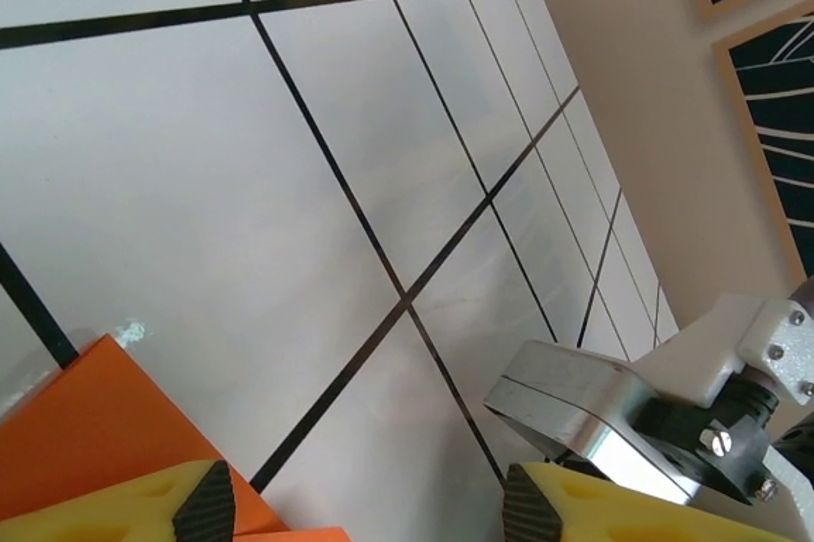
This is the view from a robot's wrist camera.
Is the orange paper @ (x=100, y=428) less than 7 cm away from the gripper tips or not?
[A] No [B] Yes
Answer:
[B]
